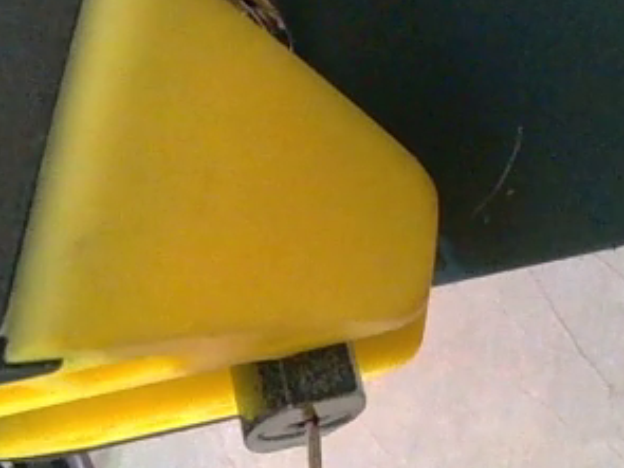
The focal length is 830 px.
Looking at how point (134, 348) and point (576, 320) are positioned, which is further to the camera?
point (576, 320)

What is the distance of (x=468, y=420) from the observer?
0.268m

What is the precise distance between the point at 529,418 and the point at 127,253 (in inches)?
8.22

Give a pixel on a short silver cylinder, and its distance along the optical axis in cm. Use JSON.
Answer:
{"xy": [301, 394], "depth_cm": 8.5}

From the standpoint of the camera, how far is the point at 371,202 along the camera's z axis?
0.273ft

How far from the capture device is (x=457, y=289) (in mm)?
282

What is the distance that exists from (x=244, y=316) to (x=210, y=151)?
1.5cm

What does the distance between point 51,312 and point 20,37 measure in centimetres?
2.3

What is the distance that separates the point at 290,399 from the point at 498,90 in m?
0.039

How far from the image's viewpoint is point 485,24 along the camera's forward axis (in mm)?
85

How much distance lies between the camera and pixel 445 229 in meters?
0.105

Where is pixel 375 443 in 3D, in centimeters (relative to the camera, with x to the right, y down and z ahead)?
(2.3, 7.5, 29.6)

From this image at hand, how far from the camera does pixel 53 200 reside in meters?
0.067

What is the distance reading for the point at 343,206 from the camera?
8.1 cm

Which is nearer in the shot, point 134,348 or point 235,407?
point 134,348

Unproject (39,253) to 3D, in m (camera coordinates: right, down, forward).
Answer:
(-0.022, 0.002, 0.066)

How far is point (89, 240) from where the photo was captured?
6.6 centimetres

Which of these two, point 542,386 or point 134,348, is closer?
point 134,348
